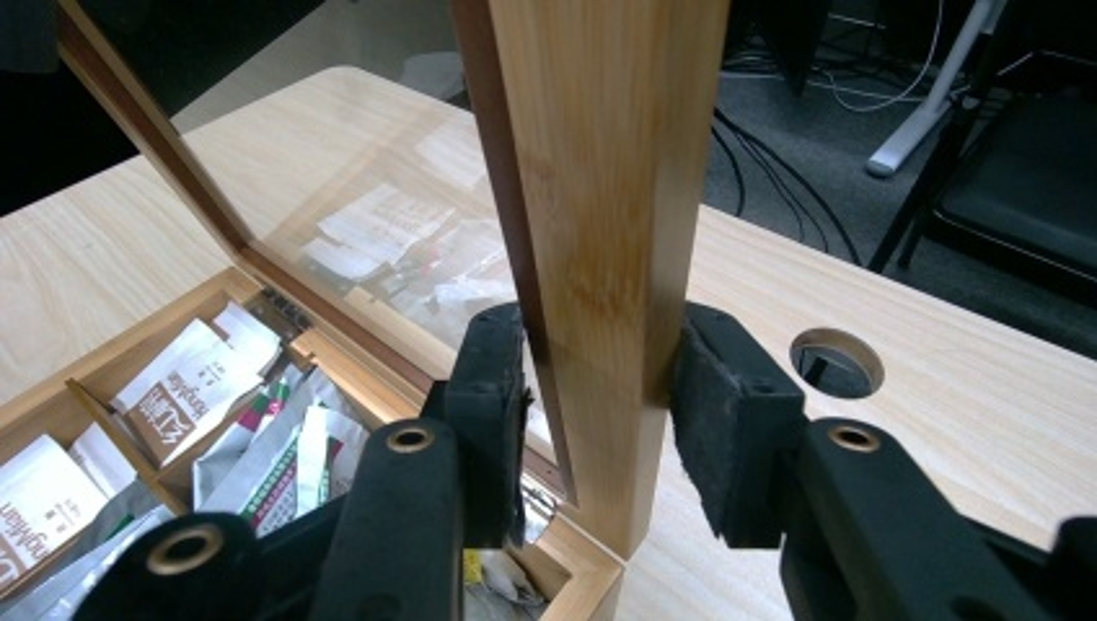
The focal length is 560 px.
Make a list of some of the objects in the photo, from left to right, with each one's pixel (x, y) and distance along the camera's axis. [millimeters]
- tea bag packet: [47, 498], 218 mm
- tea bag packet: [91, 451], 234 mm
- black office chair: [1025, 185], 748 mm

